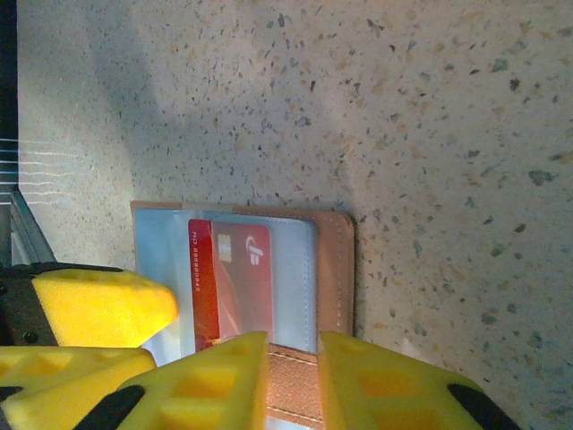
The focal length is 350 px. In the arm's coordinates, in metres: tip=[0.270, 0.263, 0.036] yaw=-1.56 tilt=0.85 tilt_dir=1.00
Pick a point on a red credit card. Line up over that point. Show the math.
Red credit card: pixel (231, 269)
Spot straight below the gripper: (341, 327)
Gap right in the picture: about -0.049 m
Gap up in the picture: about 0.013 m
Picture right, in the arm's axes = (cos(yaw), sin(yaw)) = (cos(-1.56), sin(-1.56)) = (0.011, -1.000)
Picture up, in the arm's axes = (-sin(yaw), cos(yaw)) = (1.000, 0.011)
Move = gap right * picture right + gap up * picture up = -0.049 * (0.011, -1.000) + 0.013 * (1.000, 0.011) = (0.012, 0.049) m
New position = tip + move = (0.270, 0.263) + (0.012, 0.049) = (0.282, 0.312) m
Distance to move = sqrt(0.012^2 + 0.049^2) = 0.050 m
Lined up to begin with (within 0.02 m)? 0.050 >= 0.02, so no
